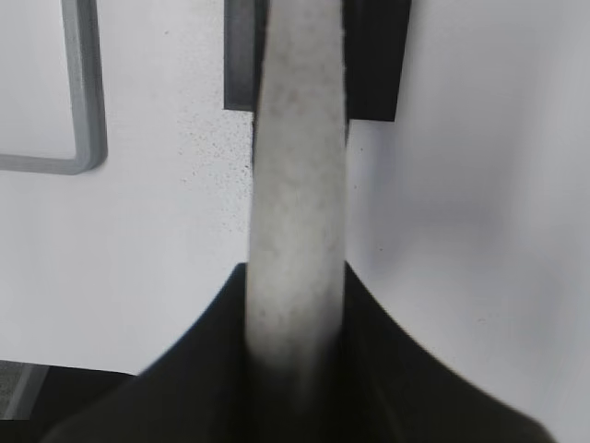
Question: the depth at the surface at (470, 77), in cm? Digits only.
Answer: 19.9

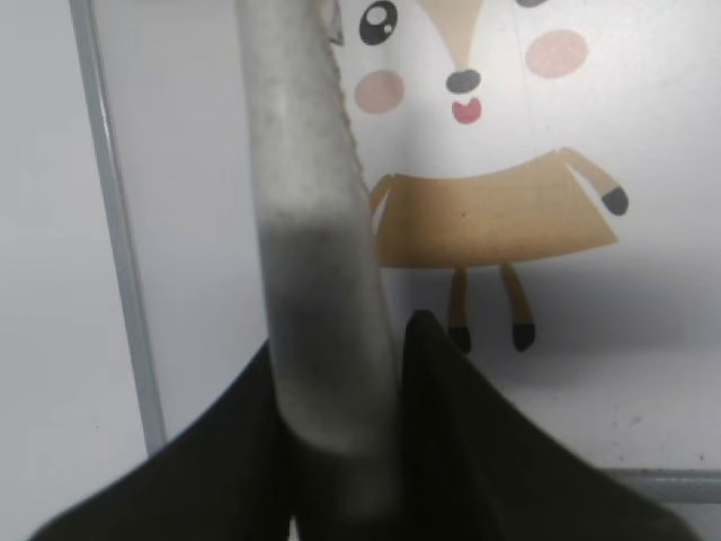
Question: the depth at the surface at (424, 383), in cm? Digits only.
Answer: 9.7

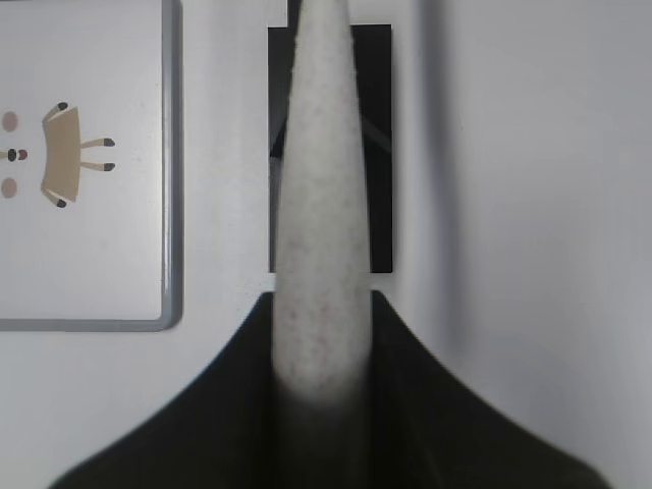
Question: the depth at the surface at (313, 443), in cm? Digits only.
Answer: 7.6

